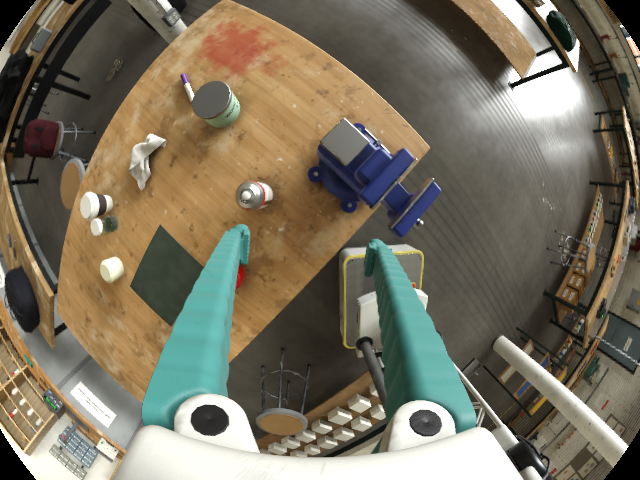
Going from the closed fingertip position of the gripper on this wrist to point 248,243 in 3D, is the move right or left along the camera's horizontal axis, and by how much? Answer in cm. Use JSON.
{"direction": "left", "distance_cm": 7.1}

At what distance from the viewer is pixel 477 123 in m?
1.40

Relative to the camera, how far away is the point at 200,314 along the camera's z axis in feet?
0.28

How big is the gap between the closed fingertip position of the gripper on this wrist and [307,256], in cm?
32.7

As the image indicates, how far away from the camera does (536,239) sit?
167.1cm

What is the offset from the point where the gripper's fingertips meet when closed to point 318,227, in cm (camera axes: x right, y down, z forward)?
(1.2, -4.6, 31.1)

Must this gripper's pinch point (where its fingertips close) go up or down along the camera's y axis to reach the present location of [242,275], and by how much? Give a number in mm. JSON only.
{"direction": "down", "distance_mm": 87}

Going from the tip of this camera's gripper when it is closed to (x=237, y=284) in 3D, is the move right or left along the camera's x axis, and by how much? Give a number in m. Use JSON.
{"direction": "left", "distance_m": 0.209}

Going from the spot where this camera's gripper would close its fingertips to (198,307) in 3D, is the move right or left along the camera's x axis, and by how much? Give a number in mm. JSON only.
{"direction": "left", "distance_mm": 40}

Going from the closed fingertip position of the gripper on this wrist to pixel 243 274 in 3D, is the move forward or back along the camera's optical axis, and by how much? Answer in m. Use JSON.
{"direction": "forward", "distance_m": 0.302}

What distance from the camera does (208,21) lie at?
44.1cm

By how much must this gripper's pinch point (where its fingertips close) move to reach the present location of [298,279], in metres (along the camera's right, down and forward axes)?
(-0.046, 0.102, 0.336)

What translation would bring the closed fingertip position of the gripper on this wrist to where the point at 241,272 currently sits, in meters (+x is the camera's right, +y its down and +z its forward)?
(-0.202, 0.078, 0.292)

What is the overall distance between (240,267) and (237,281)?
0.05 m

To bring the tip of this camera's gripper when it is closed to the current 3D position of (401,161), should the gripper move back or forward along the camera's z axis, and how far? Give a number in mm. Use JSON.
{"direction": "forward", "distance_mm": 119}

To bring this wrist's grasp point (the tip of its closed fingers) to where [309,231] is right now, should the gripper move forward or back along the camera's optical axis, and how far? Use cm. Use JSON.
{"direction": "forward", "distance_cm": 31.1}

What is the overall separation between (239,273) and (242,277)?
1.8cm

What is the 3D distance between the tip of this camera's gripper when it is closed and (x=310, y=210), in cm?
31.4

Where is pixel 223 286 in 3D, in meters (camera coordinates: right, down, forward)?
(-0.055, 0.026, 0.117)
